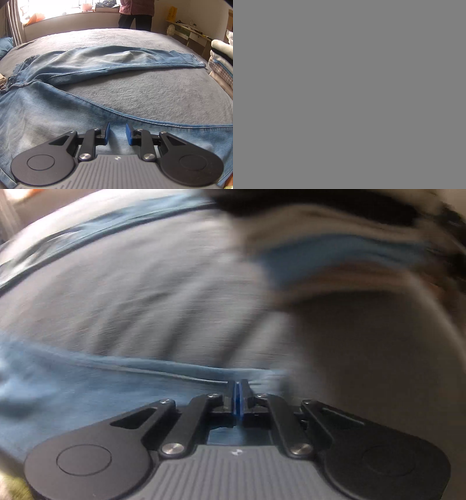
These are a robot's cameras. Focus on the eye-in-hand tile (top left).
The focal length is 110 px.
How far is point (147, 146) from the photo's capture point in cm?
7.2

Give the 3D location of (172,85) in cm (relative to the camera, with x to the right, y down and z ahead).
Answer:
(14.7, -3.7, 26.5)

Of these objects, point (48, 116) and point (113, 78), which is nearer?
point (48, 116)

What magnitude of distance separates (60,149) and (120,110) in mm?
139

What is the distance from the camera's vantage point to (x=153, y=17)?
1256 millimetres

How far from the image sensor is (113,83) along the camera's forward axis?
0.244 meters

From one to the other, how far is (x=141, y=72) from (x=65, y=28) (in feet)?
4.610

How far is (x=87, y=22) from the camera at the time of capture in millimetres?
1129

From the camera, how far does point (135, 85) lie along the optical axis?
0.247 m

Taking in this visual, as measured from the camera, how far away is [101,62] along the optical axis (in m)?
0.299

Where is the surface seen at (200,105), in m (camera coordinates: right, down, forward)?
(0.220, 0.018, 0.224)

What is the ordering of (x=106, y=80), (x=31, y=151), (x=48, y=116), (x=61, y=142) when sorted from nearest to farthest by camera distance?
(x=31, y=151) → (x=61, y=142) → (x=48, y=116) → (x=106, y=80)

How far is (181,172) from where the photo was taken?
0.042 meters

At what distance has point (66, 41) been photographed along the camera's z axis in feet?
1.480

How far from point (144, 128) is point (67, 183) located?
149 mm

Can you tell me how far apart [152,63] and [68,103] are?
27.7cm

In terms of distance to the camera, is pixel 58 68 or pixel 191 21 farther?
pixel 191 21

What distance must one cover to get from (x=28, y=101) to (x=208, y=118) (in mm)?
413

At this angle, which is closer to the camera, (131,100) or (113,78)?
(131,100)

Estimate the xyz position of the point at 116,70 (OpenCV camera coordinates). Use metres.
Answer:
(-0.002, -0.072, 0.268)

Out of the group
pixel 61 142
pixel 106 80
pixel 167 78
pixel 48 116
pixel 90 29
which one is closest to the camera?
pixel 61 142

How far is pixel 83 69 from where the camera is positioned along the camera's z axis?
10.64 inches

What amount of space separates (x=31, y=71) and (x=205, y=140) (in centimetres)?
47.4
